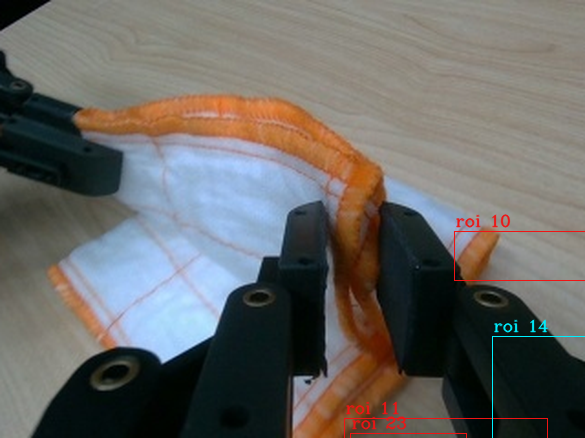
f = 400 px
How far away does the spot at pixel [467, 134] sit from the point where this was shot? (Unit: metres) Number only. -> 0.193
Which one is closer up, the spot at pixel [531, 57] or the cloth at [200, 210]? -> cloth at [200, 210]
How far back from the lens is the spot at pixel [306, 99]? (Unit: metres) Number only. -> 0.239
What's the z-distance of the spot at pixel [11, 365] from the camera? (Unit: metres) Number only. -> 0.180
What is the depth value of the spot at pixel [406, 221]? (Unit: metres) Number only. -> 0.089
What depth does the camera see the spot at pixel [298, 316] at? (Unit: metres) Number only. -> 0.075
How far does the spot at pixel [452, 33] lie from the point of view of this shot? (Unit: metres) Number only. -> 0.242
